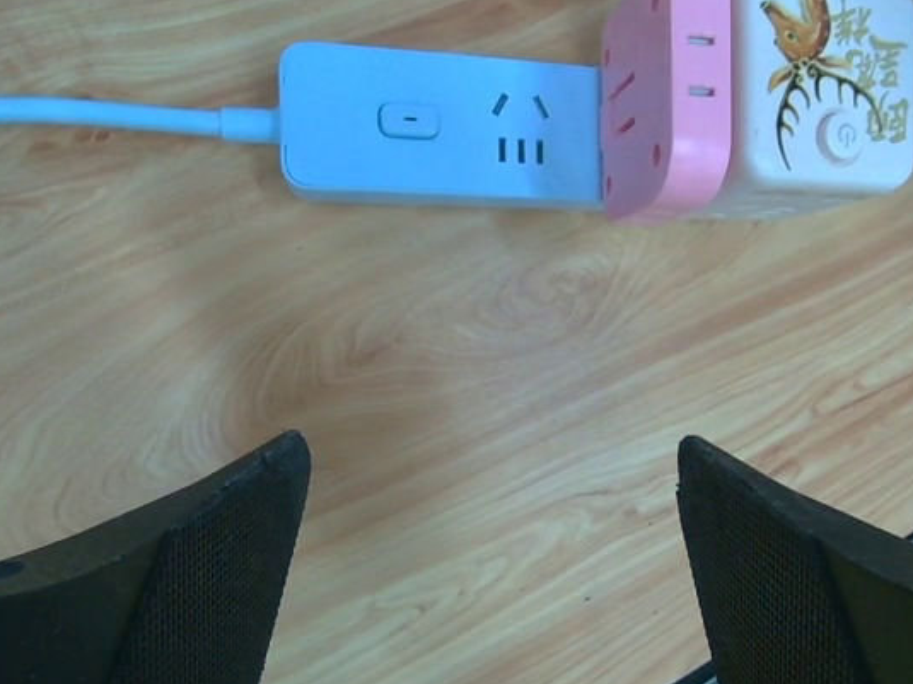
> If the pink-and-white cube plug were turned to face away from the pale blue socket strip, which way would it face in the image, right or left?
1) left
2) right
2) right
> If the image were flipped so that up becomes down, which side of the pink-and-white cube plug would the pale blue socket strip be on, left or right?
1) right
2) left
2) left
